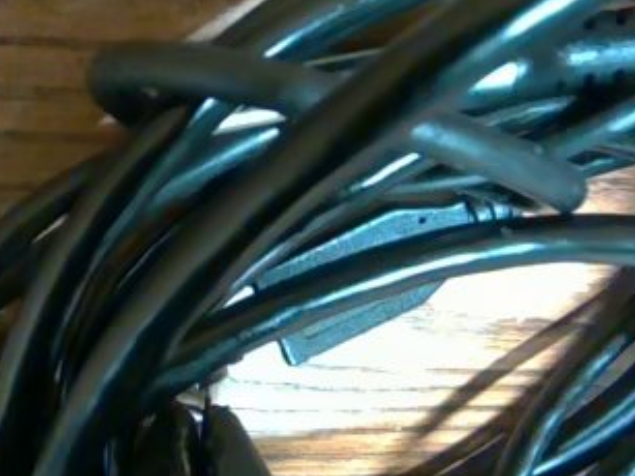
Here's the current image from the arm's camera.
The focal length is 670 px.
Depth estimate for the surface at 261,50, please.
0.068 m
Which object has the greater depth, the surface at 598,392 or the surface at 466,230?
the surface at 598,392
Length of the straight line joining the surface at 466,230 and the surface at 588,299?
0.046 m
